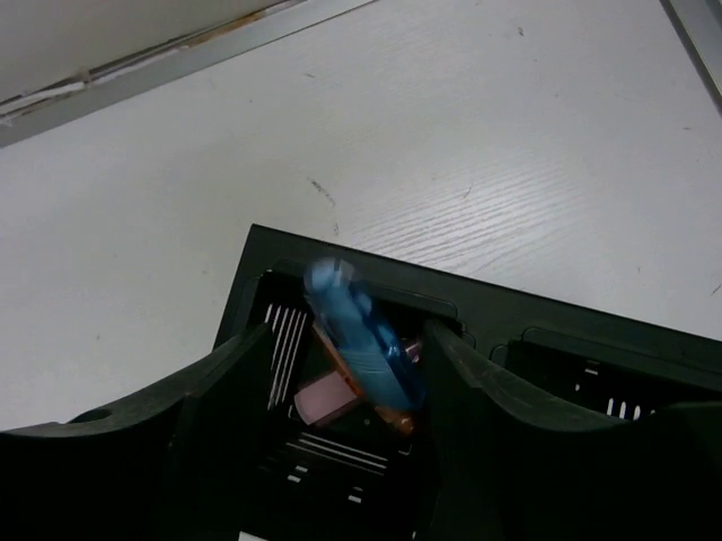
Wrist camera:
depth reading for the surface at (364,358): 153 mm
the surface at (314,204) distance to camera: 300 mm
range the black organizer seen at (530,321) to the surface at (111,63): 359 mm
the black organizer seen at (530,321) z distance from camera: 151 mm
